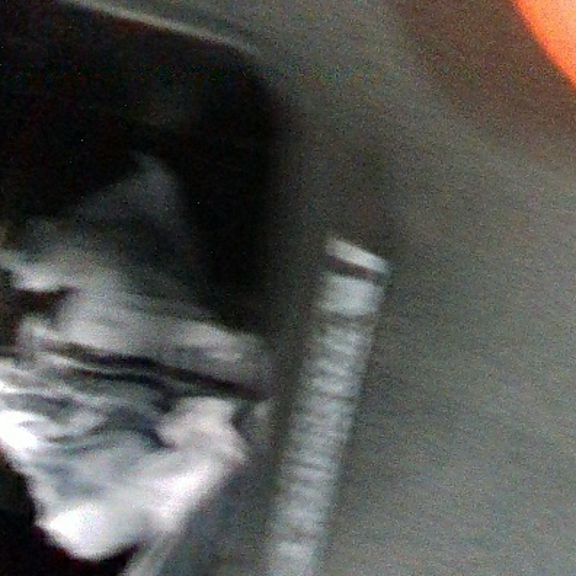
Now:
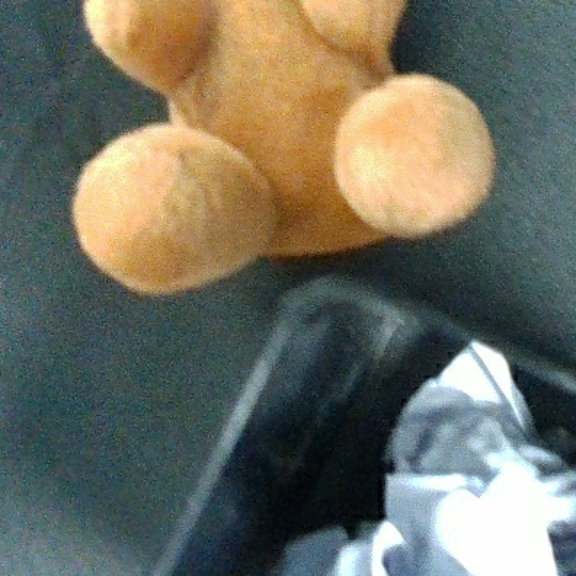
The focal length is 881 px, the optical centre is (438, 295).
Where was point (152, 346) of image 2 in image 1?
out of view
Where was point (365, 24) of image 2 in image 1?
out of view
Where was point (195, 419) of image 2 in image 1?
out of view
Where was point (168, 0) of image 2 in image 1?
out of view
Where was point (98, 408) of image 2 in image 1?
out of view
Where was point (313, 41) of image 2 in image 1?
out of view
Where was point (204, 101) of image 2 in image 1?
out of view
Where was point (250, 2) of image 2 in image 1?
out of view
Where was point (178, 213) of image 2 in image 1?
out of view
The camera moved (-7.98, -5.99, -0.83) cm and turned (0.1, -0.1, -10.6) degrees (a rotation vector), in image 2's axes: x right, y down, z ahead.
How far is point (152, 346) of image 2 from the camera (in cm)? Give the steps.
Same point in image 1: out of view, so can't triangulate
Depth by eye ~ 22.6 cm
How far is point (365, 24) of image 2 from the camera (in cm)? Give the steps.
Same point in image 1: out of view, so can't triangulate
Depth by eye ~ 17.2 cm
